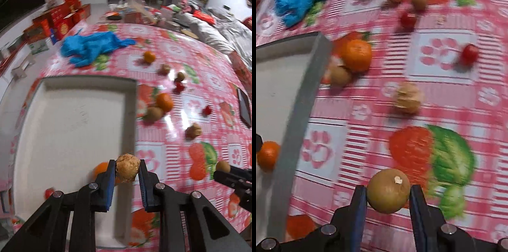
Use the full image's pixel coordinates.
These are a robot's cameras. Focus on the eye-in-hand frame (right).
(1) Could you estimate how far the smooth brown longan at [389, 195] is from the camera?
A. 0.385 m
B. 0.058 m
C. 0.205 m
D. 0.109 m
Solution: D
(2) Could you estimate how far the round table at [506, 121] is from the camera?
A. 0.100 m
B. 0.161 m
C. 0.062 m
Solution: B
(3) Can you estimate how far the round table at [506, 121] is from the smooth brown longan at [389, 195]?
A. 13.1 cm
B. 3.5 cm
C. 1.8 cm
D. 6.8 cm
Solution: A
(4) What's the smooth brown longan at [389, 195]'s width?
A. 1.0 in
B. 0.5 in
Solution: A
